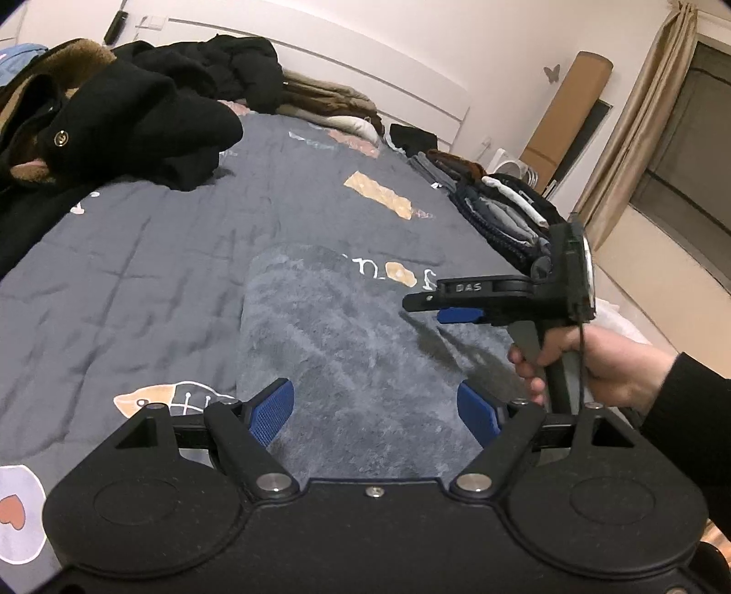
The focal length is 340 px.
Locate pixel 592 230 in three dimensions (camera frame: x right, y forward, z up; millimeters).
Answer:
(1160, 1533, 380)

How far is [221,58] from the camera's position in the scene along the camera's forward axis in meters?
0.99

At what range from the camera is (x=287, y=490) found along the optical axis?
57 mm

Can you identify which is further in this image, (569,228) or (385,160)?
(385,160)

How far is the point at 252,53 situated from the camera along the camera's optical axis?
1.04 meters

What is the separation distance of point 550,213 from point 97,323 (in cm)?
100.8

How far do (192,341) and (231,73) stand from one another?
4.103 ft

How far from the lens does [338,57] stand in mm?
1365

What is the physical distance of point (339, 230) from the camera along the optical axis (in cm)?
57.6

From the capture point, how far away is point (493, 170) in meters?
1.74

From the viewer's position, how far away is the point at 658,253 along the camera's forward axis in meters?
1.25

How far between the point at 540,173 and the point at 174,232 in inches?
82.71

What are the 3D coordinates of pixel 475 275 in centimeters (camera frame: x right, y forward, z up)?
(21.0, 69.8, 5.4)

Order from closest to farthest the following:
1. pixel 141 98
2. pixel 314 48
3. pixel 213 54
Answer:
pixel 141 98
pixel 213 54
pixel 314 48

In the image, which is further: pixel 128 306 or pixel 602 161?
pixel 602 161

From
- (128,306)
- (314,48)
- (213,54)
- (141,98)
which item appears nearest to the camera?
(128,306)

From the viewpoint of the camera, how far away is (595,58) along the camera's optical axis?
1.42 metres

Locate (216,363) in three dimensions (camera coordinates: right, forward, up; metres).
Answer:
(-0.133, 0.261, -0.052)

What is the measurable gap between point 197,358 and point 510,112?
2.28 meters

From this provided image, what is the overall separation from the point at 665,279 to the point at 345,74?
74.06 inches

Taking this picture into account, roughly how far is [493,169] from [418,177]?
0.74 metres

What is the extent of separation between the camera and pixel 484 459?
0.07 m

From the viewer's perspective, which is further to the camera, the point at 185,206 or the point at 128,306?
the point at 185,206
